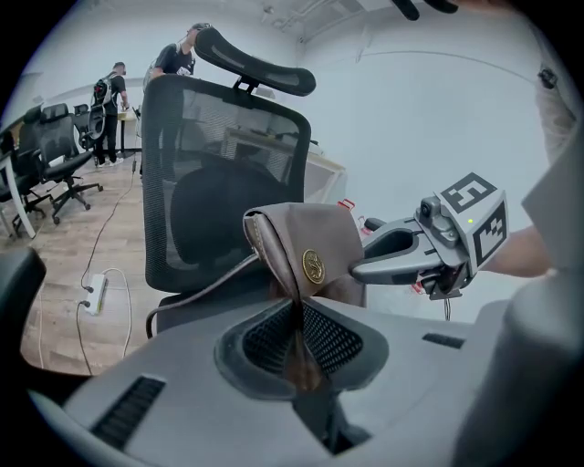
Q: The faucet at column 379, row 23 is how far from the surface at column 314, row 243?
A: not in the image
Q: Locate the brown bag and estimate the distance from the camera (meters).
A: column 310, row 252, 0.124 m
